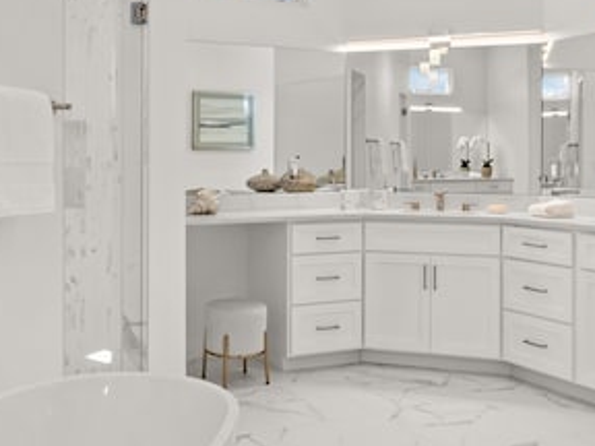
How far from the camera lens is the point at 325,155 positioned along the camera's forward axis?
16.5 ft

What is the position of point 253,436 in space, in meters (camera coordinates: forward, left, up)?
(3.55, 0.19, -0.90)

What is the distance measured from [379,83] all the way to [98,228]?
2.42 m

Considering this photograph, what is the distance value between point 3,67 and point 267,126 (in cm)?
240

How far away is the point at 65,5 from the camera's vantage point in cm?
290

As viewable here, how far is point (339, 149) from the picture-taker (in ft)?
16.7

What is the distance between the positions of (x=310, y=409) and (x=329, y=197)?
153cm

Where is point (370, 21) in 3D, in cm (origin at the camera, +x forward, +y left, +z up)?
(517, -46, 127)

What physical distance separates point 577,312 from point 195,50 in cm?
240

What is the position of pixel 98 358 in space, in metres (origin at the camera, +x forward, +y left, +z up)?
(3.29, 0.80, -0.54)

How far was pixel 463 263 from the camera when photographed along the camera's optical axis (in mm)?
4551

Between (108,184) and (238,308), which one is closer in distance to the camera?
(108,184)

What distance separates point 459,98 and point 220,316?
2.02 metres

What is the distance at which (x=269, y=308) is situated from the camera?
15.4ft

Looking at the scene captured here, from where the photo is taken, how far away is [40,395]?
7.15 ft

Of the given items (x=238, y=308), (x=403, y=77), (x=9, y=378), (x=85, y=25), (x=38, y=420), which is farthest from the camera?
(x=403, y=77)

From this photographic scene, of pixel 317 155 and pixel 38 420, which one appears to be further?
pixel 317 155

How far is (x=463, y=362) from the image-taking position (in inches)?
185

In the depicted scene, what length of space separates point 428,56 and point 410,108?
1.09 ft

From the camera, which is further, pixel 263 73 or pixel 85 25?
pixel 263 73

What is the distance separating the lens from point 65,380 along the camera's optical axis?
2263 millimetres

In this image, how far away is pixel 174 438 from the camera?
7.48 feet

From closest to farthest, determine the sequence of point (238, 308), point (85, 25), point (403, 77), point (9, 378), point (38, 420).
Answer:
point (38, 420) < point (9, 378) < point (85, 25) < point (238, 308) < point (403, 77)
